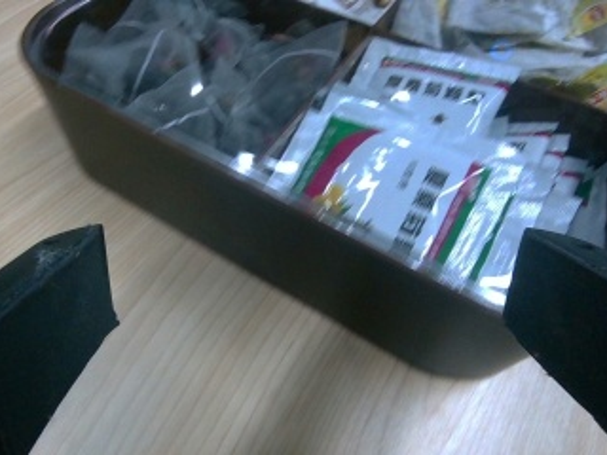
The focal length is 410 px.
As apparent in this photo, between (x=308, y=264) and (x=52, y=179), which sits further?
(x=52, y=179)

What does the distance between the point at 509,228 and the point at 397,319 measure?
0.051 m

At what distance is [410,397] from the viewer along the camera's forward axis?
0.539 feet

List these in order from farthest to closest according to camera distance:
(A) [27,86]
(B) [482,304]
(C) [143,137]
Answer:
(A) [27,86], (C) [143,137], (B) [482,304]

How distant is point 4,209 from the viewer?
19.0 cm

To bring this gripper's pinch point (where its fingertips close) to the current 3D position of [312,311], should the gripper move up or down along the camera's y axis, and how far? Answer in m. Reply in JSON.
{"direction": "down", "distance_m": 0.029}

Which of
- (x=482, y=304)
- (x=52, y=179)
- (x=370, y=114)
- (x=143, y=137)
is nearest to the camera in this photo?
(x=482, y=304)

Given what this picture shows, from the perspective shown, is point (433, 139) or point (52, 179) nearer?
point (433, 139)

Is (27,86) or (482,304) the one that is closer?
(482,304)

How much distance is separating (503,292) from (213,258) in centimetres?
11.8

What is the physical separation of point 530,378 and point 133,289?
169 mm

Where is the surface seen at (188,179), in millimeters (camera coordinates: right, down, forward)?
(-43, -18, 152)

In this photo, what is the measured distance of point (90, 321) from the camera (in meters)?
0.076

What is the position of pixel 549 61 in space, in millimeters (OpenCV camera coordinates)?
(130, -88, 230)

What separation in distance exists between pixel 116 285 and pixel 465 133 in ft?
0.533

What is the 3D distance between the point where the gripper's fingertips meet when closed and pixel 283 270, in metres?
0.055

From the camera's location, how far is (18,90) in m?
0.236

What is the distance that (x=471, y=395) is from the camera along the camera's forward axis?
167mm

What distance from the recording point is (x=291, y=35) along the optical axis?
0.726 ft

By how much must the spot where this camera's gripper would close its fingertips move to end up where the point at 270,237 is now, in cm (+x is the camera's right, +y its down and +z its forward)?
(-1.3, -0.4, 3.8)

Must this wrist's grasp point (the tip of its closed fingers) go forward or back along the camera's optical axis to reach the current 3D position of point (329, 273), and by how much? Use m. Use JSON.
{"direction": "forward", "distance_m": 0.035}

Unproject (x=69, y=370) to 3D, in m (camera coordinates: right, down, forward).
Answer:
(-0.042, 0.026, 0.070)

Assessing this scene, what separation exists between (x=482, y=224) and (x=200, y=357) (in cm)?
11.8

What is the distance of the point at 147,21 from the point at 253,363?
17.8cm

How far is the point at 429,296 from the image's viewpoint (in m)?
0.127

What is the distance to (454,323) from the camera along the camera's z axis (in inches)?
5.17

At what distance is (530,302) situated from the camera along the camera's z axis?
0.085 meters
